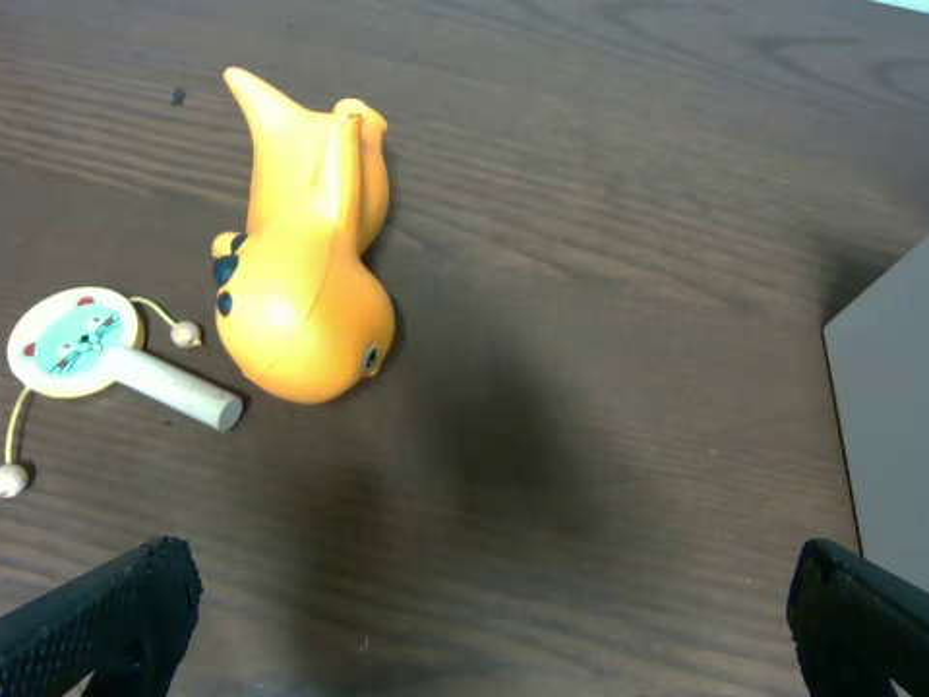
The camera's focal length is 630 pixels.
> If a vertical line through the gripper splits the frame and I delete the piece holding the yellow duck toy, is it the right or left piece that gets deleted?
Left.
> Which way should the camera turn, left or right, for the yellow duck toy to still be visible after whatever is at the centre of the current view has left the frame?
Left.
